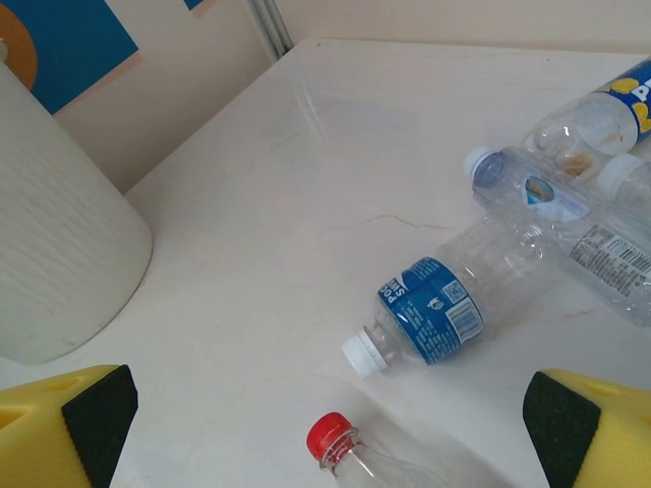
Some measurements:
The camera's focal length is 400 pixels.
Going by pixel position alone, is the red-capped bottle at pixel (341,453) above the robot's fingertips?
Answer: No.
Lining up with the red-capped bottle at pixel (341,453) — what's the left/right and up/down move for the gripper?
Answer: Shift it 9 mm right and 152 mm down.
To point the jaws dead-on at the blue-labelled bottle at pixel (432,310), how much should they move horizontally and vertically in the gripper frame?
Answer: Move 66 mm right and 78 mm down.
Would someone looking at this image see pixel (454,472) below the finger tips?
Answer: Yes.
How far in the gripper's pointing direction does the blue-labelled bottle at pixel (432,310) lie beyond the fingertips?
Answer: 137 mm more.
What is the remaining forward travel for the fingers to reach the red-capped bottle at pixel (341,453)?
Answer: 91 mm more.
